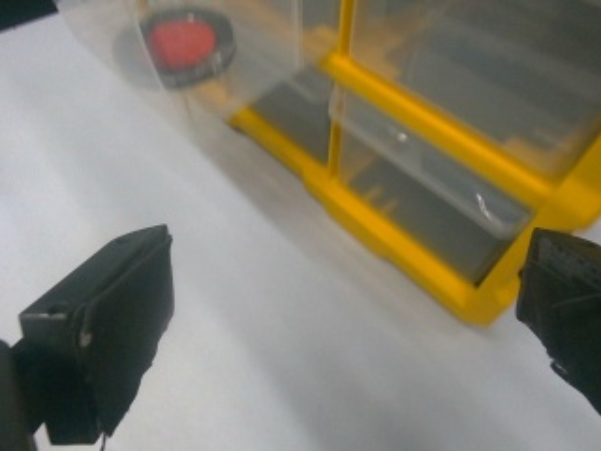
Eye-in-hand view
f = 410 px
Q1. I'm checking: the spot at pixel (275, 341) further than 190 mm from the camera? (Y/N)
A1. Y

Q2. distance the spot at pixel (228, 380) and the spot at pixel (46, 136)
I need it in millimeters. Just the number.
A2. 268

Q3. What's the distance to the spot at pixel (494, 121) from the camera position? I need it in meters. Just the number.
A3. 0.159

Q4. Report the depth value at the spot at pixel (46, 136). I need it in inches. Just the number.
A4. 13.7

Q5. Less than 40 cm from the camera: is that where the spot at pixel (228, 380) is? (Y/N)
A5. Y

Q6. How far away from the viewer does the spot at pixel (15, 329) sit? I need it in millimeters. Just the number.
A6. 252

